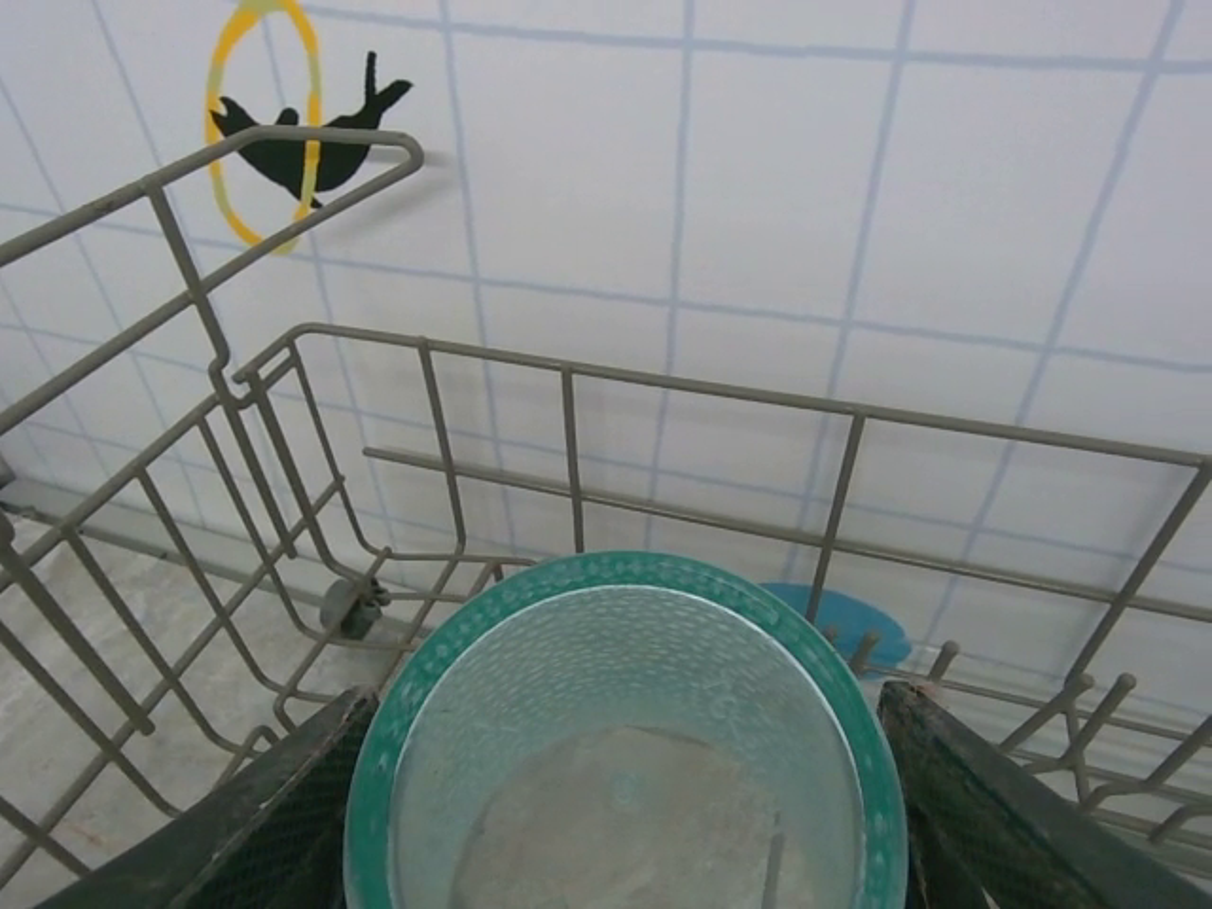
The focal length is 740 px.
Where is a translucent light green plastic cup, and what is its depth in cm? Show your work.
Pixel: (671, 652)
Opposite edges: (370, 730), (881, 730)
Apparent span = 881 - 370 = 511 px
Actual span: about 5.2 cm
Distance from the camera = focal length * actual span / apparent span = 740 * 5.2 / 511 = 7.5 cm
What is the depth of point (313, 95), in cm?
26.8
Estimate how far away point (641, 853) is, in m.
0.07
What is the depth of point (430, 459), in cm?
36.3
